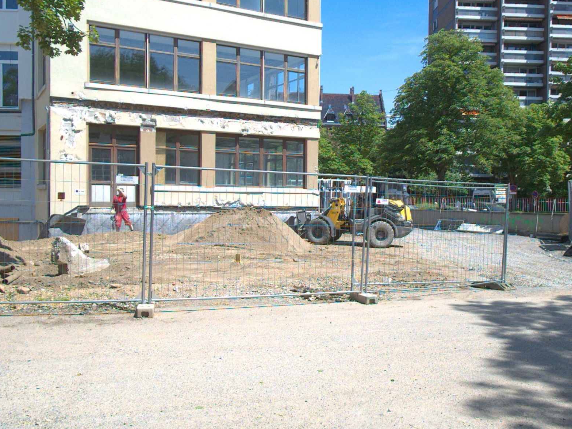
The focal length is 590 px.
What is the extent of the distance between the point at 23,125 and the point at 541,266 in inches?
1025

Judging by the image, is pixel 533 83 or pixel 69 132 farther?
pixel 533 83

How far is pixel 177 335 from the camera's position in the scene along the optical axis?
7106mm

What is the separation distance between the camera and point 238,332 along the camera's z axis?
24.0 ft

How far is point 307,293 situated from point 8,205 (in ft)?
86.1

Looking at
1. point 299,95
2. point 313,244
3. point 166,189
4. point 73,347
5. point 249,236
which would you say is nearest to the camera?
point 73,347

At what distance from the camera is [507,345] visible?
6.69 meters

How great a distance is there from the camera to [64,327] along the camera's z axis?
750 centimetres

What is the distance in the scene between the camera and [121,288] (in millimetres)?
10110

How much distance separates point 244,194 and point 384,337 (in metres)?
22.9

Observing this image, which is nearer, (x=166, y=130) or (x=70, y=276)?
(x=70, y=276)

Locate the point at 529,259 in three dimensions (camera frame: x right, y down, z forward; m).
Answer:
(7.28, 1.29, 17.26)

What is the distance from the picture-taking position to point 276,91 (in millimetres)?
35423

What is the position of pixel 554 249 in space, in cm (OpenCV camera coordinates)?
(950, 117, 2041)

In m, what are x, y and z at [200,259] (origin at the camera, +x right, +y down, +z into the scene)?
(-2.19, 1.12, 15.41)

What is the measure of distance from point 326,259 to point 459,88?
99.3ft

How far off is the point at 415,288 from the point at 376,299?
2002mm

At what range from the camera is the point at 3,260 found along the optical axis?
45.1ft

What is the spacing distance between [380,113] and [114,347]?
1564 inches

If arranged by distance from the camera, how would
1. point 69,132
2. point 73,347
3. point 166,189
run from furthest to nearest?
point 166,189 > point 69,132 > point 73,347

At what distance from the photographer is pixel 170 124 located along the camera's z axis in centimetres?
2782

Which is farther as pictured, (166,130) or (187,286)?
(166,130)

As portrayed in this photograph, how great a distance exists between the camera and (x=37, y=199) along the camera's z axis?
3039 centimetres
